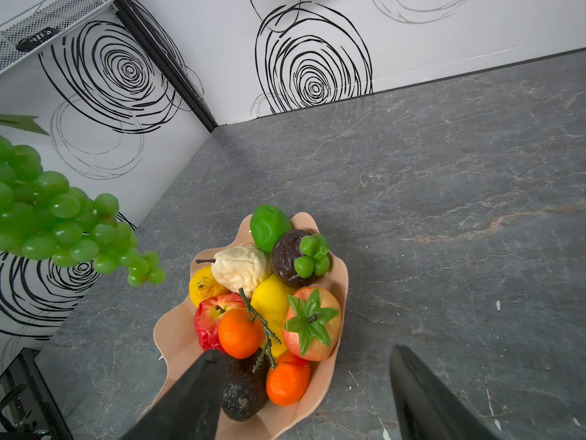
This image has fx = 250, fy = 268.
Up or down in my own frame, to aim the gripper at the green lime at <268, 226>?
In gripper coordinates, pointing straight at the green lime at <268, 226> requires the gripper to move down.
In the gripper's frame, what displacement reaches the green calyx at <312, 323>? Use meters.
Measured from the fingertips in the tool frame, the green calyx at <312, 323> lies 0.007 m to the right, 0.074 m down and 0.081 m forward.
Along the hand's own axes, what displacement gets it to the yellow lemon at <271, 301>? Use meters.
In the end effector's own frame, reaching the yellow lemon at <271, 301> takes a move of 0.033 m to the left, 0.104 m down and 0.135 m forward.
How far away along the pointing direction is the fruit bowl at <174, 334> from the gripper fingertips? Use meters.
Around 0.156 m forward.
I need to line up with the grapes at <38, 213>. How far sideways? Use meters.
Estimate: 0.186 m to the left.
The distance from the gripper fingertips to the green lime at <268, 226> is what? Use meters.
0.212 m, roughly.
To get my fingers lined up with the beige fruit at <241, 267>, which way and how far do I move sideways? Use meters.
Roughly 0.072 m to the left.
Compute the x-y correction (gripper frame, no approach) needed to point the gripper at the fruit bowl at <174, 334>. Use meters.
The alignment correction needed for the fruit bowl at <174, 334> in the gripper frame is 0.162 m to the left and 0.175 m down.
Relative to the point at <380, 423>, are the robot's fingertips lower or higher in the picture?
The robot's fingertips are higher in the picture.
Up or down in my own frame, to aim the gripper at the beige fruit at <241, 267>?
In the gripper's own frame, the vertical direction toward the beige fruit at <241, 267> is down.
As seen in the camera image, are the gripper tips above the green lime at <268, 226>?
No.
